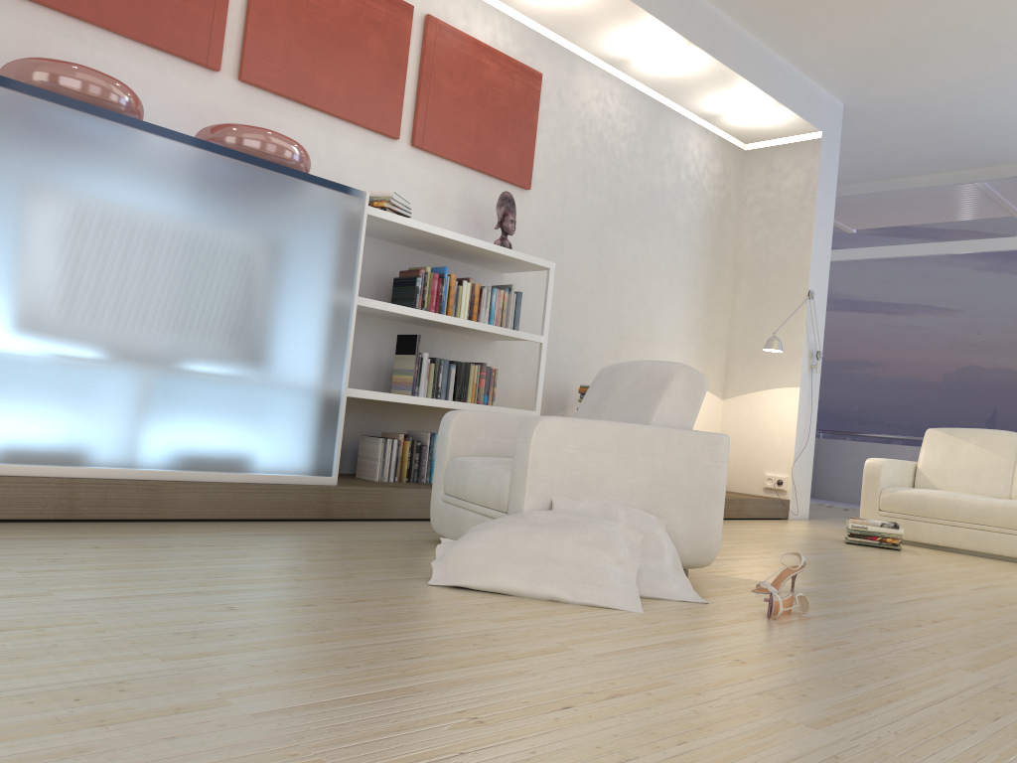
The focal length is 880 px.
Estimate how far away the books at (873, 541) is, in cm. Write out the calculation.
Endpoints: (845, 537), (900, 545)
Physical size ≈ 35.5 cm
Size in pixels = √((900 − 845)² + (545 − 537)²) = 56 px
Depth = focal length × physical size ÷ size in pixels = 880 × 35.5 ÷ 56 = 557.9 cm
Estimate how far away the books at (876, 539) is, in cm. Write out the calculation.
Endpoints: (846, 537), (900, 542)
Physical size ≈ 35.2 cm
Size in pixels = √((900 − 846)² + (542 − 537)²) = 54 px
Depth = focal length × physical size ÷ size in pixels = 880 × 35.2 ÷ 54 = 573.6 cm
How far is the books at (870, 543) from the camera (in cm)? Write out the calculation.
Endpoints: (845, 537), (900, 545)
Physical size ≈ 35.8 cm
Size in pixels = √((900 − 845)² + (545 − 537)²) = 56 px
Depth = focal length × physical size ÷ size in pixels = 880 × 35.8 ÷ 56 = 562.6 cm
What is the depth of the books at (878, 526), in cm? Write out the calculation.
Endpoints: (846, 523), (903, 531)
Physical size ≈ 36.8 cm
Size in pixels = √((903 − 846)² + (531 − 523)²) = 58 px
Depth = focal length × physical size ÷ size in pixels = 880 × 36.8 ÷ 58 = 558.3 cm
